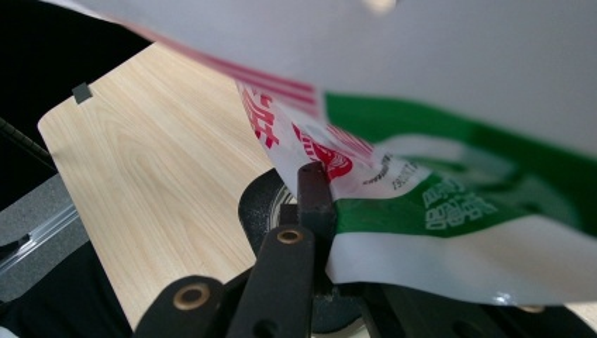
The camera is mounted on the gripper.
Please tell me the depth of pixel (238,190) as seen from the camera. about 0.247 metres
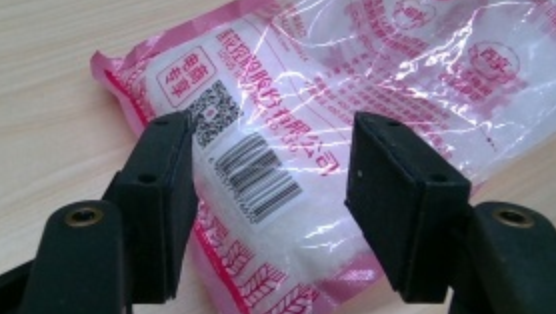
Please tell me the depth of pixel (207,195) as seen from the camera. about 0.163 metres
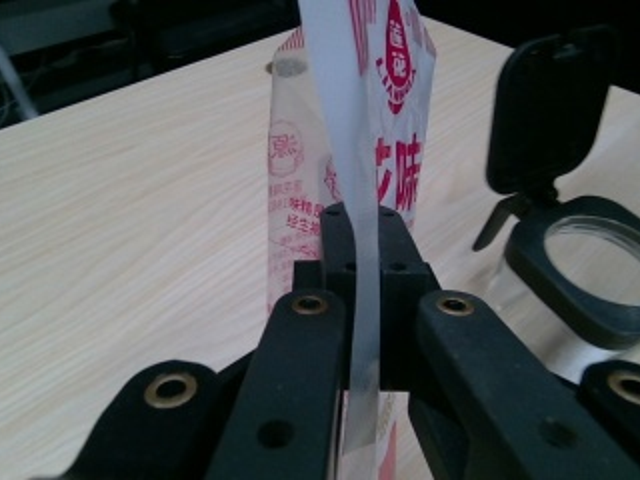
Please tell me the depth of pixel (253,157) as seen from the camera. about 0.395 metres
